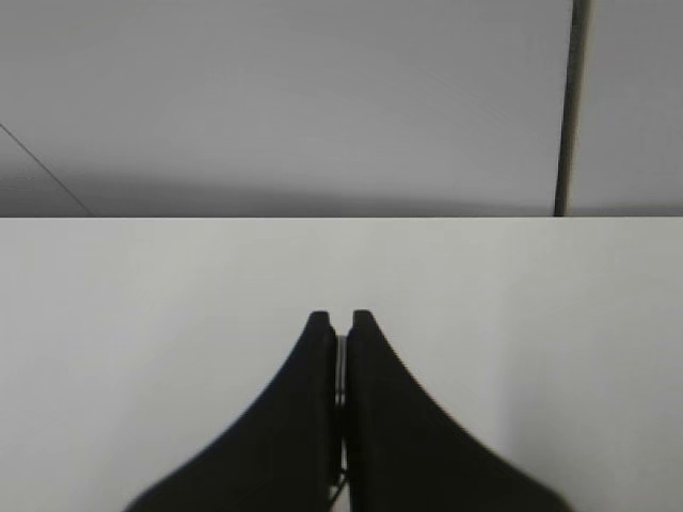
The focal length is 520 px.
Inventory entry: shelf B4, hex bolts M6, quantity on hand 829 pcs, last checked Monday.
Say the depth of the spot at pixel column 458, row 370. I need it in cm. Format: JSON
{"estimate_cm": 27}

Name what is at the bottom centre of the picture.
A pair of dark gripper fingers

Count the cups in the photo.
There are no cups in the photo.

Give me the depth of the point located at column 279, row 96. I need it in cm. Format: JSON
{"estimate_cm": 31}

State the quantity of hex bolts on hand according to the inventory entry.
There are 829 pcs of hex bolts on hand.

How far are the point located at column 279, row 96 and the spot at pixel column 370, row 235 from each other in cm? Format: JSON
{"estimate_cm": 10}

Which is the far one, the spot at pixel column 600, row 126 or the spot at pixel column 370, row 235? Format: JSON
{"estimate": "spot at pixel column 370, row 235"}

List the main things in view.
Black gripper fingers, pale flat surface, grey background

